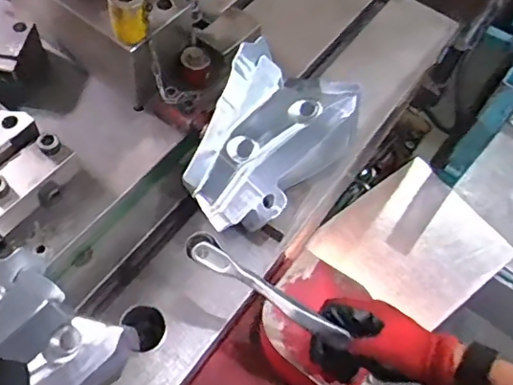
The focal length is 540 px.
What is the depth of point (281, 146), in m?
0.59
